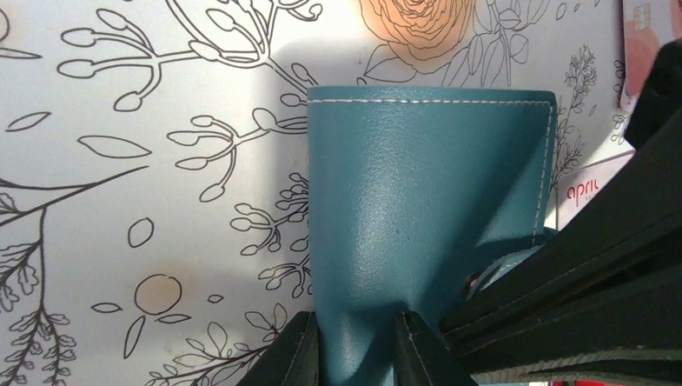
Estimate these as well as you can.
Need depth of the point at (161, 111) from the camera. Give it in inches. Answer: about 2.9 inches
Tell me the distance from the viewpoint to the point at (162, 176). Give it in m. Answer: about 0.076 meters
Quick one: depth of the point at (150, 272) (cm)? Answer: about 7.8 centimeters
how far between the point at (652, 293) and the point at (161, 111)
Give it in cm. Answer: about 10.0 centimeters
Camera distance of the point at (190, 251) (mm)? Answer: about 81 millimeters
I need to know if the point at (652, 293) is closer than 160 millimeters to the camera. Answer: yes
